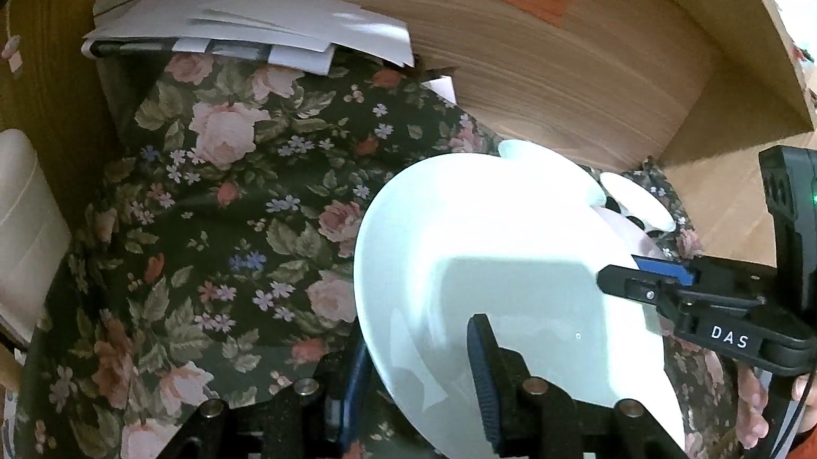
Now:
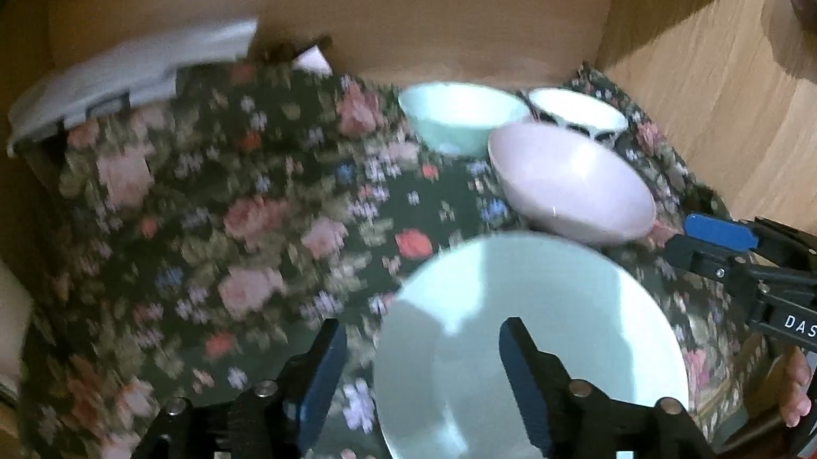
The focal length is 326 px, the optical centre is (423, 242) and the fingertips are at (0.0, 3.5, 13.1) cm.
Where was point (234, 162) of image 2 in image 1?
[340, 159]
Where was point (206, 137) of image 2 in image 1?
[328, 127]
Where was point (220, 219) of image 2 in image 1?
[314, 214]
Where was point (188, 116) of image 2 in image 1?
[320, 98]
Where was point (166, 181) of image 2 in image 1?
[266, 154]
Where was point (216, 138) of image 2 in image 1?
[336, 131]
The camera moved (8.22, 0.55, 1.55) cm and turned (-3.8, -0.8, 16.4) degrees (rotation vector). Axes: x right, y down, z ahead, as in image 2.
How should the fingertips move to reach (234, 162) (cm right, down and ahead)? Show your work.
In image 1: (340, 159)
Lens distortion: too large to triangulate
Estimated depth: about 25.2 cm
Right of the camera: about -17.1 cm
Down from the camera: about -7.2 cm
Offset = (right, down, depth) - fingertips = (-17.1, -7.2, 25.2) - (0.0, 3.5, 13.1) = (-17.1, -10.7, 12.1) cm
Between the fingers? no
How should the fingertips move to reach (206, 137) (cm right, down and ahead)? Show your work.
In image 1: (328, 127)
Lens distortion: too large to triangulate
Estimated depth: about 21.0 cm
Right of the camera: about -17.5 cm
Down from the camera: about -8.4 cm
Offset = (right, down, depth) - fingertips = (-17.5, -8.4, 21.0) - (0.0, 3.5, 13.1) = (-17.5, -11.9, 7.9) cm
Between the fingers? no
